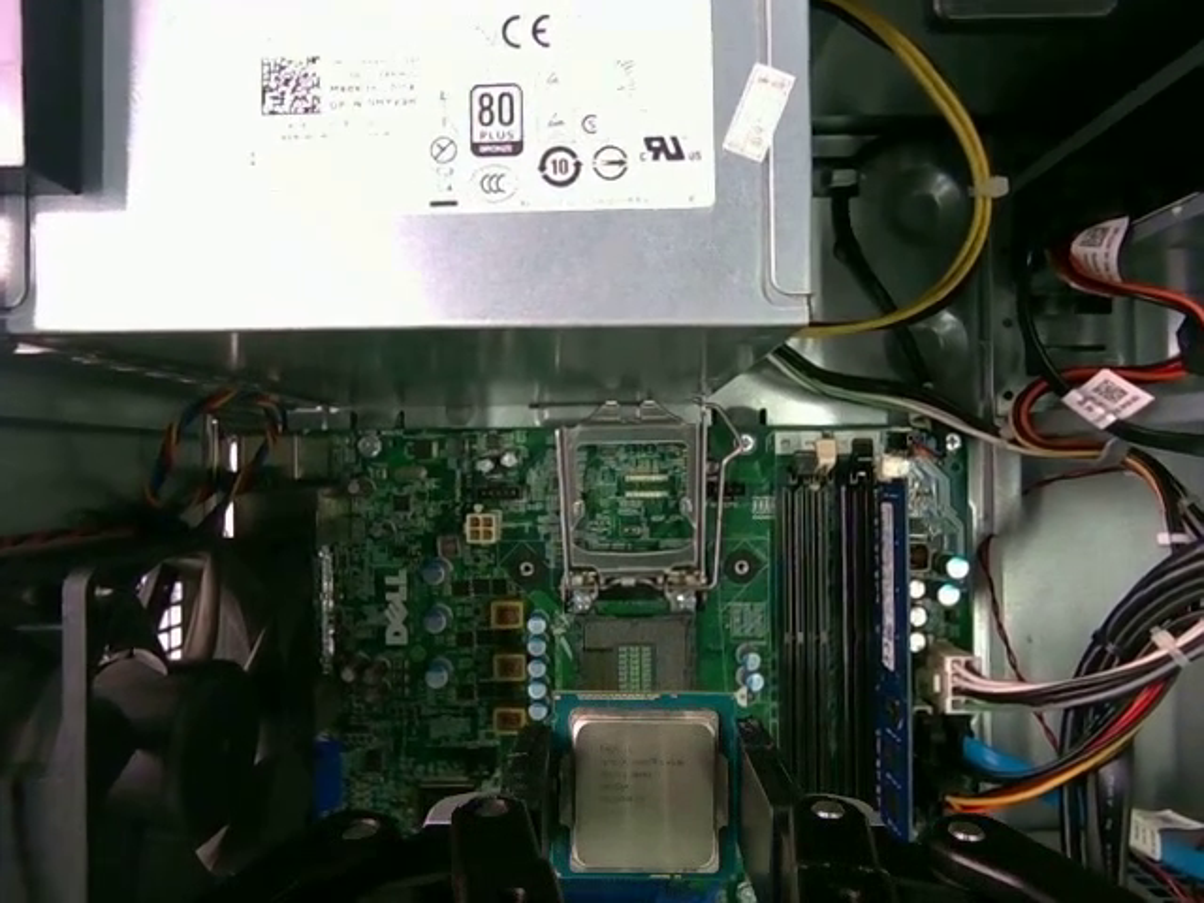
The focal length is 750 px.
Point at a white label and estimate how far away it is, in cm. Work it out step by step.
Pixel: (454, 104)
Edge pixels: (249, 107), (712, 107)
Apparent size = 712 - 249 = 463 px
Real size ≈ 7.6 cm
Depth = focal length * real size / apparent size = 750 * 7.6 / 463 = 12.3 cm
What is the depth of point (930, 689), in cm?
24.3
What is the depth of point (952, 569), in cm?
25.2
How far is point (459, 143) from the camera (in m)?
0.121
